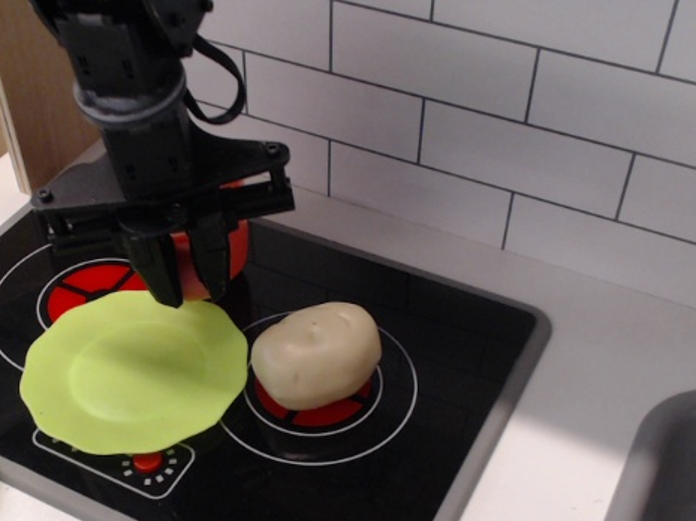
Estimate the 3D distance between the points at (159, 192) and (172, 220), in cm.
2.4
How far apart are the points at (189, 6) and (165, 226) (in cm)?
9.6
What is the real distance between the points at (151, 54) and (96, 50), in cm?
1.8
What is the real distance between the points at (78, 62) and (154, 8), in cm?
3.9
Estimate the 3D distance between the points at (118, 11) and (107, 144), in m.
0.054
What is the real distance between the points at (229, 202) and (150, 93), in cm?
7.1
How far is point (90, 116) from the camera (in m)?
0.315
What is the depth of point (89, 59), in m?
0.303
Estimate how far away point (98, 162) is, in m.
0.367
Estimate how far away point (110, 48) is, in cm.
29.7
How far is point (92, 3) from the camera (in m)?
0.293
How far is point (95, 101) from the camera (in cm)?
31.8
